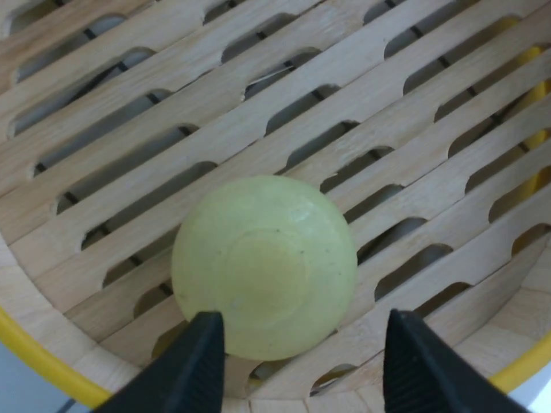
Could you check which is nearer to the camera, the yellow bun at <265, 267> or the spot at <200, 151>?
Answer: The yellow bun at <265, 267>
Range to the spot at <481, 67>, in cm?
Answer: About 18.8 centimeters
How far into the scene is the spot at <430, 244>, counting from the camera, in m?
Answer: About 0.181 meters
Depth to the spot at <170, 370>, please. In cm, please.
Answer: About 8.7 centimeters
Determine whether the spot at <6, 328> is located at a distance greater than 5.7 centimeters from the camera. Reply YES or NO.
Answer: YES
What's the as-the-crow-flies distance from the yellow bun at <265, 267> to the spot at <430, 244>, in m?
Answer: About 0.069 meters
